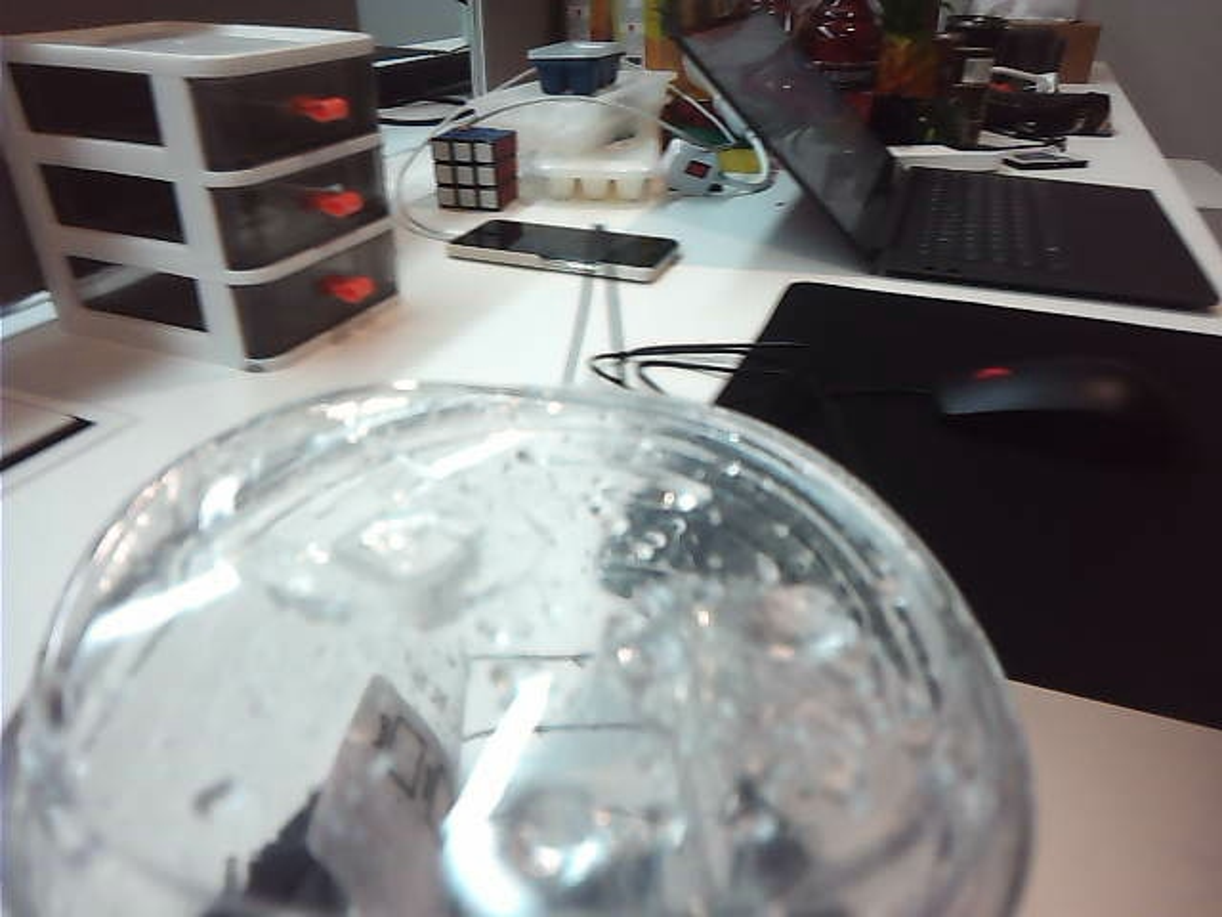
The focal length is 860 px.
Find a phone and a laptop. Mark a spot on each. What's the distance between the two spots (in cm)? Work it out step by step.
Phone: at (600, 253), depth ≈ 63.0 cm
Laptop: at (930, 224), depth ≈ 68.8 cm
Difference across the image ≈ 26.2 cm
Depth difference = 68.8 - 63.0 = 5.8 cm
Total distance = √(difference across the image² + depth difference²) = √(26.2² + 5.8²) = 26.8 cm
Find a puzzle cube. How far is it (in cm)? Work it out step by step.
Location: (472, 157)
Edge pixels: (434, 169), (516, 169)
Span in the image = 516 - 434 = 82 px
True span ≈ 6.9 cm
Depth = focal length · true span / span in the image = 860 · 6.9 / 82 = 72.4 cm
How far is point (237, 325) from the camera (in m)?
0.45
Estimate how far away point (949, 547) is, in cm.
33.2
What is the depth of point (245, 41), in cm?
46.0
